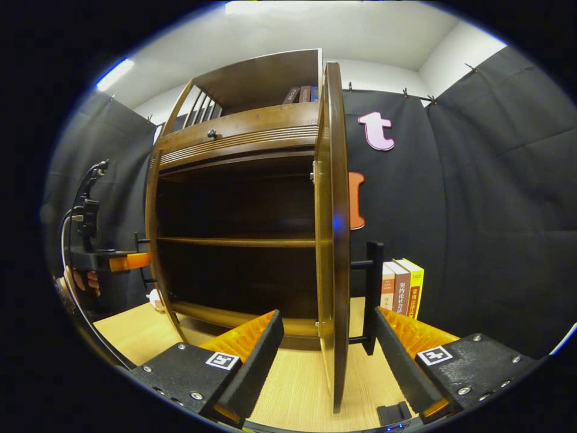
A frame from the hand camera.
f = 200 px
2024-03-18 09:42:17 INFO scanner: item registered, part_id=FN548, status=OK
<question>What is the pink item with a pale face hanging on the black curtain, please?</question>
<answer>A letter "t" decoration</answer>
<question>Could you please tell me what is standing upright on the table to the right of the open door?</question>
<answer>It is a small group of books.</answer>
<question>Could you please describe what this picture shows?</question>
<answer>A robot gripper is positioned around the open door of a dark wooden cabinet standing on a light wooden surface, with black curtains behind it.</answer>
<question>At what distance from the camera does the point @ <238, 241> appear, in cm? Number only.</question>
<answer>45.2</answer>
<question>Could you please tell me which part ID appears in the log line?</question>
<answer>FN548</answer>
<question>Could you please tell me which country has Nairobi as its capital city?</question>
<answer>Nairobi is the capital of Kenya.</answer>
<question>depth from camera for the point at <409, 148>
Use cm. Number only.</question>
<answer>85.0</answer>
